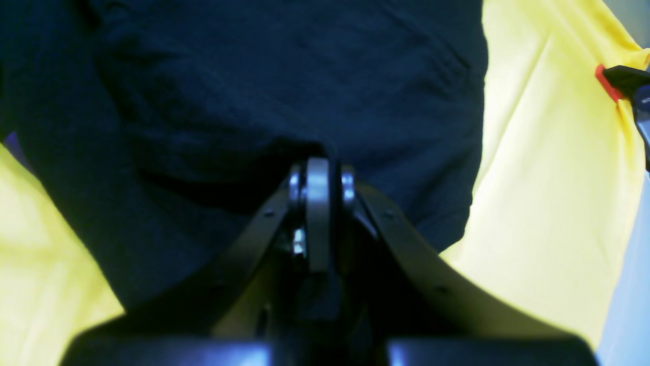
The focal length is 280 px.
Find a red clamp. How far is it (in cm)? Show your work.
Location: (605, 81)
Edges: (597, 66), (618, 100)
Apparent size = √((618 - 597)² + (100 - 66)²) = 40 px
Actual size ≈ 5.3 cm
Depth = focal length × actual size / apparent size = 280 × 5.3 / 40 = 37.1 cm
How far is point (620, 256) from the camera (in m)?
0.305
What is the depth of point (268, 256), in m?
0.069
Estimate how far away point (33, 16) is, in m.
0.132
